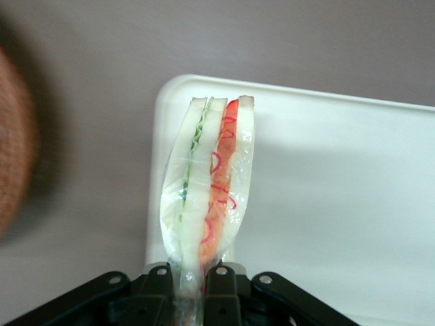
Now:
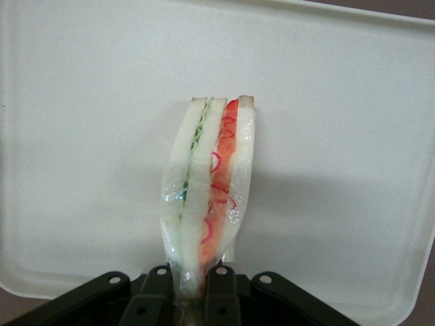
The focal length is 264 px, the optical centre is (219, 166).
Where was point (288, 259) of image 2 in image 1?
[371, 288]
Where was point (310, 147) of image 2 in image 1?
[398, 208]
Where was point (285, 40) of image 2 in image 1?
[386, 128]
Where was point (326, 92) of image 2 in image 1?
[416, 167]
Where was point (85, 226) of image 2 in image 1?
hidden
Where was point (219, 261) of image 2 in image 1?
on the gripper
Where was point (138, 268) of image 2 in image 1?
hidden
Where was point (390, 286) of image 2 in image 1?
out of view
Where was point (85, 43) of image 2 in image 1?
hidden
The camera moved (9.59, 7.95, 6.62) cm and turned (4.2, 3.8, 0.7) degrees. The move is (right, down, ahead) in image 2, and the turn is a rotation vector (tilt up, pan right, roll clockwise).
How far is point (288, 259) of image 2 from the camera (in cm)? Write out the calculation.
Match in image 1: (371, 288)
Lens distortion: small
With the camera's turn undone = (371, 288) rotated by (-4.2, -3.8, -0.7) degrees = (355, 306)
Shift in x = 355 - 288 = 67 px
Pixels from centre = 355 - 219 = 136 px
Depth = (focal length · move right - pixels from centre · move ahead) / shift = (264 · 9.59 - 136 · 6.62) / 67 = (2531.76 - 900.32) / 67 = 1631.44 / 67 = 24.3 cm
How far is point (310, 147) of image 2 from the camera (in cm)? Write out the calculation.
Match in image 1: (398, 208)
Lens distortion: small
With the camera's turn undone = (398, 208) rotated by (-4.2, -3.8, -0.7) degrees = (376, 224)
Shift in y = 224 - 147 = 77 px
Pixels from centre = 224 - 166 = 58 px
Depth = (focal length · move down - pixels from centre · move ahead) / shift = (264 · 7.95 - 58 · 6.62) / 77 = (2098.8 - 383.96) / 77 = 1714.84 / 77 = 22.3 cm
